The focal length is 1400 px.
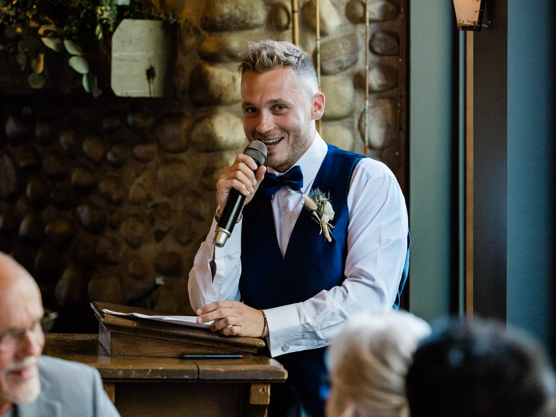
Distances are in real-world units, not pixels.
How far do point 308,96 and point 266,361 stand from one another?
1.21 metres

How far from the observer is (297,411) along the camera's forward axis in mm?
3950

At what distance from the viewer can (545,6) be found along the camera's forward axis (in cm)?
403

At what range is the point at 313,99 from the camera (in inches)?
179

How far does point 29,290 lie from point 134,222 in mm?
4810

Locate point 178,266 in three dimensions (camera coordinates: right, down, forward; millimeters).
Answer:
(-478, 278, 6732)

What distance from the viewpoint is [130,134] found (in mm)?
7140

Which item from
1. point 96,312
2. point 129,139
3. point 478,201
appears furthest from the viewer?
point 129,139

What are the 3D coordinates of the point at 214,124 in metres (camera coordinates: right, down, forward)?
(-0.29, -0.38, 6.34)

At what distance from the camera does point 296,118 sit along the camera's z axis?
439 centimetres

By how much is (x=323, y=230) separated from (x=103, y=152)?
3.34m

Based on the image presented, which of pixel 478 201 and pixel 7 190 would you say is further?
pixel 7 190

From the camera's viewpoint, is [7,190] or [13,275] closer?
[13,275]

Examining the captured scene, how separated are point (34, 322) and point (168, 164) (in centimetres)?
450

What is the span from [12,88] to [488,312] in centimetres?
366

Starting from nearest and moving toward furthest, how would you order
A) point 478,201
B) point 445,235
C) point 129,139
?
point 478,201
point 445,235
point 129,139

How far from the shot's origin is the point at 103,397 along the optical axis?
102 inches

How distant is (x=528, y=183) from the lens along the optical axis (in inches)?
158

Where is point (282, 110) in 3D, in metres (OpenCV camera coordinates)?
(0.01, -0.31, 4.38)

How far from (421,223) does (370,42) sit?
840 millimetres

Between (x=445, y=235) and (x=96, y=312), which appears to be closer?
(x=96, y=312)

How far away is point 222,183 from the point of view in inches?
160

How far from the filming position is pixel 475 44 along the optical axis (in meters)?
4.50
